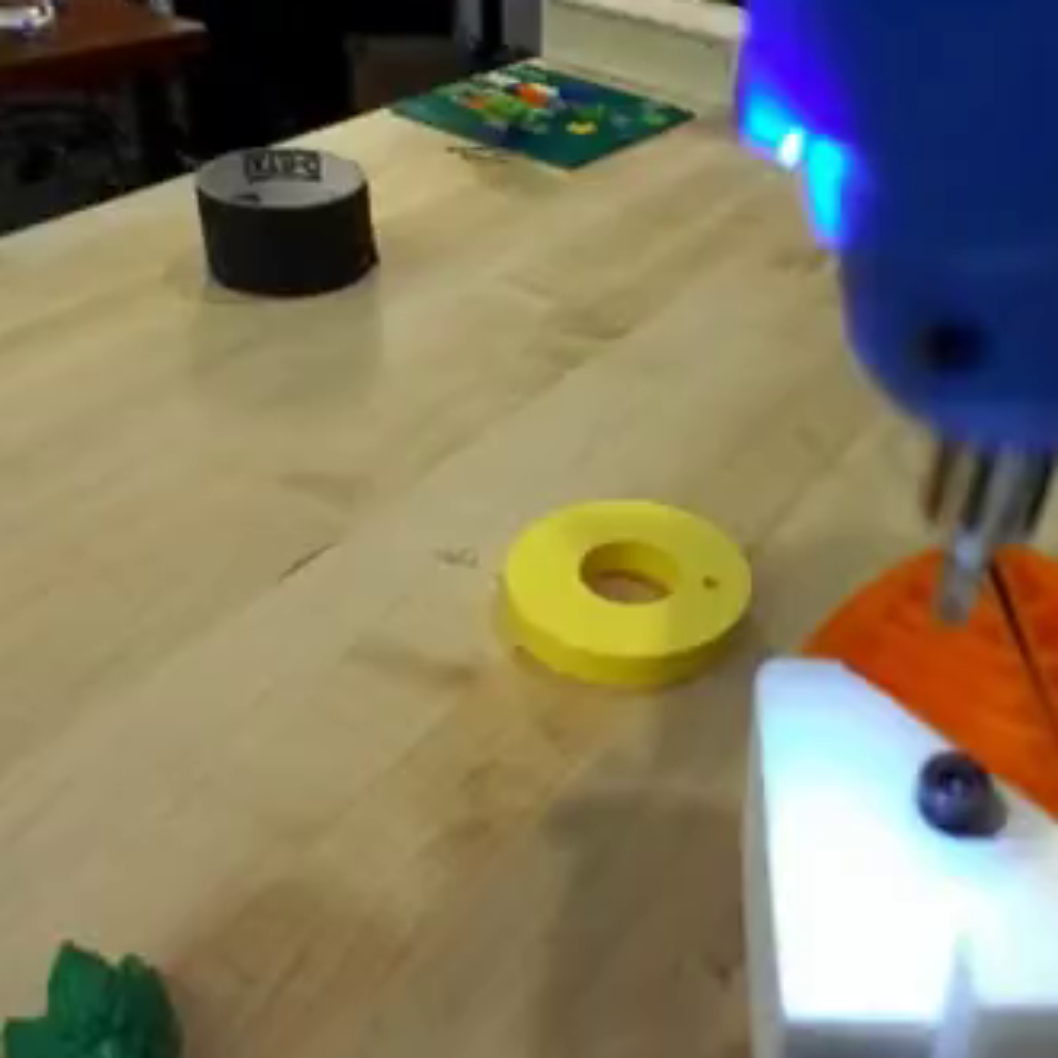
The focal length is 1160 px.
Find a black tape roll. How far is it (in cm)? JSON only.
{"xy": [282, 199], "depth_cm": 58.8}
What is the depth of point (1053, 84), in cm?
7.2
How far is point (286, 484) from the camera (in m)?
0.47
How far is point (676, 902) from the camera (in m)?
0.33
